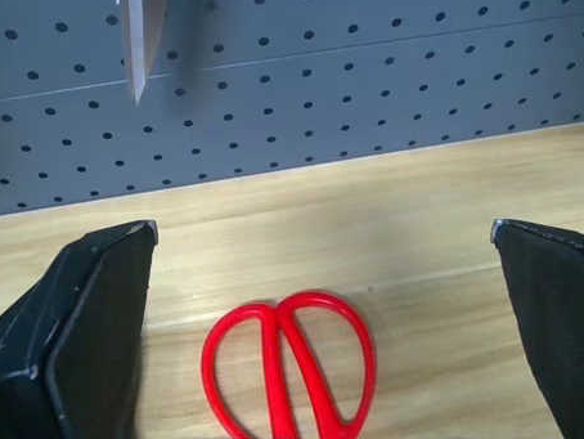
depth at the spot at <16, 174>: 32 centimeters
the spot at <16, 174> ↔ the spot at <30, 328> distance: 30 centimeters
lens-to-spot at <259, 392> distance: 27 centimeters
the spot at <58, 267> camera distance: 7 centimeters
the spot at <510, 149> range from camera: 37 centimeters
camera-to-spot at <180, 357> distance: 28 centimeters
